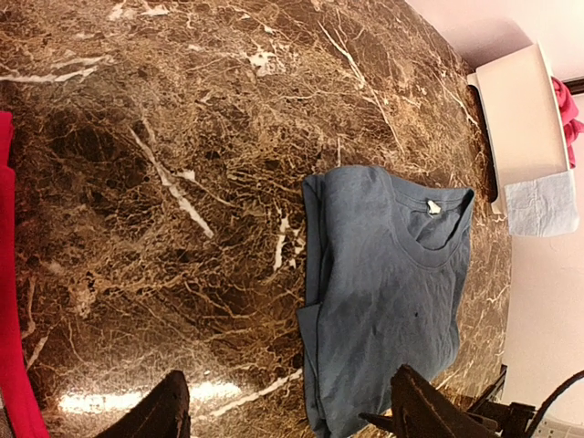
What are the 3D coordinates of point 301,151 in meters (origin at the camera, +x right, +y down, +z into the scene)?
(0.014, -0.054, 0.243)

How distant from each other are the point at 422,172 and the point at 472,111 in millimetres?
276

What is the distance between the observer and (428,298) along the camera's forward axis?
0.300 m

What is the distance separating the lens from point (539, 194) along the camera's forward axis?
1.326ft

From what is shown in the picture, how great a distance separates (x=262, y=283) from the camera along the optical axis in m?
0.217

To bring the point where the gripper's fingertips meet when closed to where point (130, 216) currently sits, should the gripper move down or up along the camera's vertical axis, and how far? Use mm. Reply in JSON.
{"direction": "up", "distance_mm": 56}

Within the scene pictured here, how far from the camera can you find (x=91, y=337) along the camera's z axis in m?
0.148

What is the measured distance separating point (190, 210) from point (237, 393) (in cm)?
13.3

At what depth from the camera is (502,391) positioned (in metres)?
0.627

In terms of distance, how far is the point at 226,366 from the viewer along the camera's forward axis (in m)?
0.196

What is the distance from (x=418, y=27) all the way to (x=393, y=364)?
0.471m

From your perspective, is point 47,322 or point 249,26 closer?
point 47,322

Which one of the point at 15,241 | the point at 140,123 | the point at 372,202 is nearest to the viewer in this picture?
the point at 15,241

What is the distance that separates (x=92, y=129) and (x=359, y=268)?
209 mm

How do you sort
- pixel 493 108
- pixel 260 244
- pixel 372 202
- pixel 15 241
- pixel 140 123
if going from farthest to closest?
1. pixel 493 108
2. pixel 372 202
3. pixel 260 244
4. pixel 140 123
5. pixel 15 241

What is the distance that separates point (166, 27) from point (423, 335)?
14.07 inches

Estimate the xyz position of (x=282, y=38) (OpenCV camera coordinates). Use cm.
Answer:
(-0.2, -15.5, 23.8)

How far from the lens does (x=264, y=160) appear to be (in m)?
0.222

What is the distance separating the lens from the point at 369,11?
320mm

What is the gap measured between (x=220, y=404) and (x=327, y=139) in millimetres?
225

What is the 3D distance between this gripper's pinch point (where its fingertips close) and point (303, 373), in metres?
0.158

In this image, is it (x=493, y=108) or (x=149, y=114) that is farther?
(x=493, y=108)

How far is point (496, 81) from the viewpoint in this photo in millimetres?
447

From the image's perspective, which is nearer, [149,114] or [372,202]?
[149,114]

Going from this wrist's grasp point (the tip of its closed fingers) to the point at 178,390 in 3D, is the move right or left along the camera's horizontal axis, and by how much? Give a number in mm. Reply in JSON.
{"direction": "left", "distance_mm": 34}

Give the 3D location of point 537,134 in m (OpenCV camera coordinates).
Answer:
(0.436, -0.148, 0.404)

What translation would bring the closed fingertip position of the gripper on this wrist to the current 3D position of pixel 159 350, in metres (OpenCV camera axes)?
(-0.079, 0.026, 0.078)
